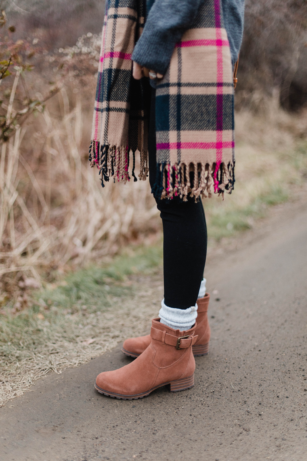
[request] Measure the width of the black legging at pixel (x=179, y=238) from the image. Report lengths in m. Just the number.
[reply] 0.12
[request] What's the real length of the boot sole at pixel (x=173, y=389), longest dimension? Report lengths in m. Just the number.
[reply] 0.27
[request] Quick question, how long is the rolled sock cuff at pixel (x=178, y=316)? Report lengths in m. Just the number.
[reply] 0.10
[request] Measure longest side of the brown suede ankle boot at pixel (x=153, y=365). Report lengths in m. Just the number.
[reply] 0.30
[request] How far does the camera sit from the black legging at pixel (x=179, y=238)? Report lengths in m. Just the number.
[reply] 1.24
